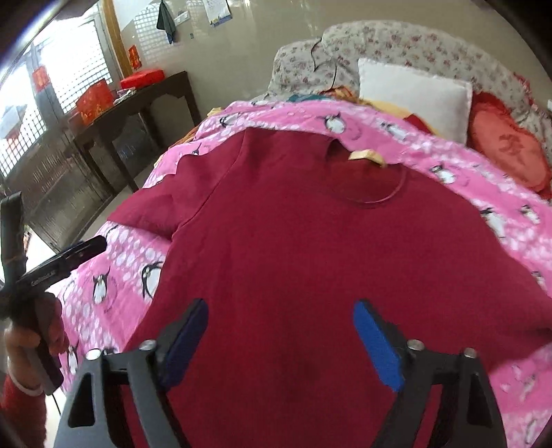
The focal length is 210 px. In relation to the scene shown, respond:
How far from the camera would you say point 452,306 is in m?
0.130

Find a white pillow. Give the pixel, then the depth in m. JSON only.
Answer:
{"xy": [414, 97], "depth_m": 0.421}

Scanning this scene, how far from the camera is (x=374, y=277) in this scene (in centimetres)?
15.7

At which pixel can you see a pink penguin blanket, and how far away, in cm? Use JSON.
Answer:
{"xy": [124, 272], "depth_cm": 24.4}

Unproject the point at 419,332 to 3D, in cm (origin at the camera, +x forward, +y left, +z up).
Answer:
(12.8, -11.0, -6.8)

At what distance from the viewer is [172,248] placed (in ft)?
0.758

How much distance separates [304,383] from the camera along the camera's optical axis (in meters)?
0.142

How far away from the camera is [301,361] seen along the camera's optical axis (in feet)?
0.503

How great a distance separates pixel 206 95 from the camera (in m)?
1.281

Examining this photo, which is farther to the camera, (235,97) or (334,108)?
(235,97)

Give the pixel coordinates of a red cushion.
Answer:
(507, 148)

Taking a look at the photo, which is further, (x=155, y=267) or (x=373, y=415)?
(x=155, y=267)

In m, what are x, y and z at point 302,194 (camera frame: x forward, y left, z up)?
(0.213, -0.025, 0.051)

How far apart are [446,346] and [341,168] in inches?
8.31

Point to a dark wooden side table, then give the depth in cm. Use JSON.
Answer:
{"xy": [138, 107], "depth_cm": 100.1}

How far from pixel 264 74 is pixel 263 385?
1414 millimetres

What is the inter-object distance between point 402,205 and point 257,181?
160mm

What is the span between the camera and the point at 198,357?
171 millimetres

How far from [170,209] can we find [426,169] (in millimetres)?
380

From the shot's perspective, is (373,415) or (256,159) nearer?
(373,415)

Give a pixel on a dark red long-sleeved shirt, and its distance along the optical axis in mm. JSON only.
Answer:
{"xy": [311, 248], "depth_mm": 184}

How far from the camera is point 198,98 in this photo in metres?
1.332
